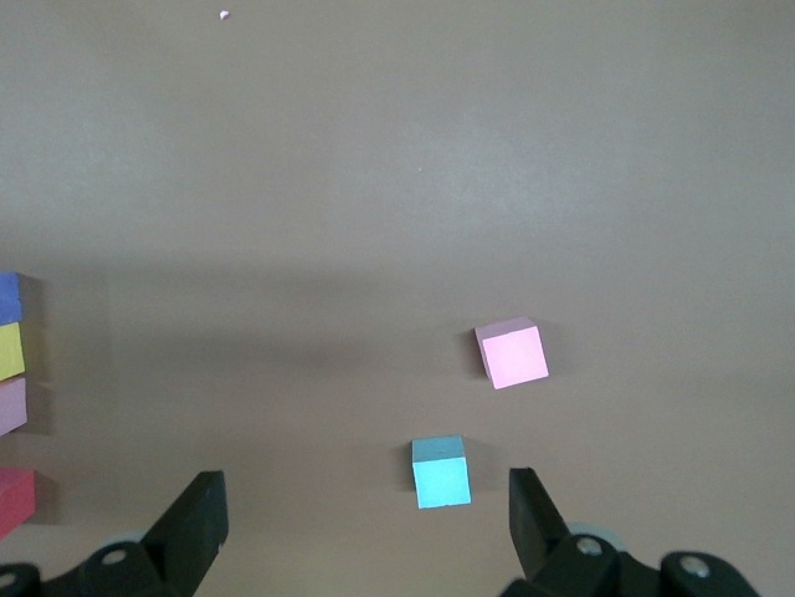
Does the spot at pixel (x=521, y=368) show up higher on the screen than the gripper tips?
Yes.

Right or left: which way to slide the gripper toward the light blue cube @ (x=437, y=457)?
Should be right.

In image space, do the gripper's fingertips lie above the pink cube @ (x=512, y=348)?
No.

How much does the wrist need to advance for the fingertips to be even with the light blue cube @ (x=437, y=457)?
It's 38.2 cm.

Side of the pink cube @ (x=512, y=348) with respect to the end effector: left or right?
Right, no doubt.

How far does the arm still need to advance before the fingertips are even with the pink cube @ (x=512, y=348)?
Roughly 36.0 cm ahead of the tips.

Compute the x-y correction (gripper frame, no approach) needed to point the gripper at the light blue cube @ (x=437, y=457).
The gripper should go 5.8 cm right and 16.9 cm down.

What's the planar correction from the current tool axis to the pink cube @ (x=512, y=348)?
The alignment correction needed for the pink cube @ (x=512, y=348) in the tool frame is 13.7 cm right and 3.5 cm down.

